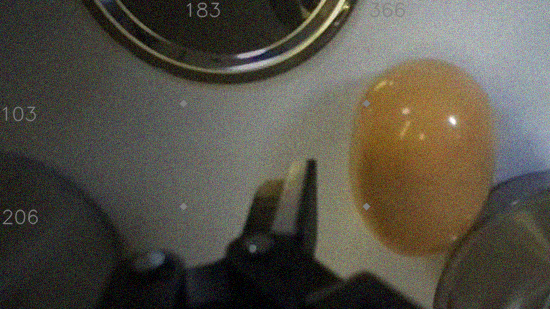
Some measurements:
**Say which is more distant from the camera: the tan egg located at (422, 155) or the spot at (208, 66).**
spot at (208, 66)

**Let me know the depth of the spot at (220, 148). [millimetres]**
227

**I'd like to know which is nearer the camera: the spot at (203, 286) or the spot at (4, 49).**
spot at (203, 286)

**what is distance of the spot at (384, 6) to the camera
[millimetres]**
193

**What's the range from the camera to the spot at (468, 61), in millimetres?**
194

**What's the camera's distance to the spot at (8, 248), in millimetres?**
205

